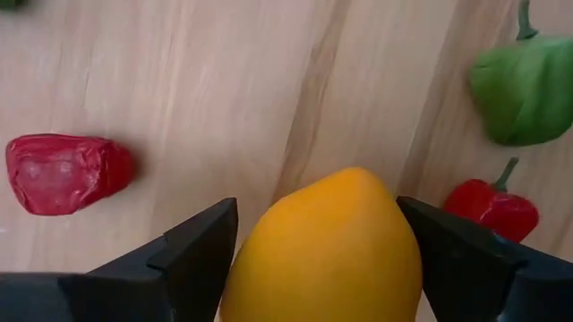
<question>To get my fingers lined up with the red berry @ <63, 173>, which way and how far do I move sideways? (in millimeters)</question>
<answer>left: 85</answer>
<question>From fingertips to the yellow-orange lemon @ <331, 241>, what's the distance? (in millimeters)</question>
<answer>37</answer>
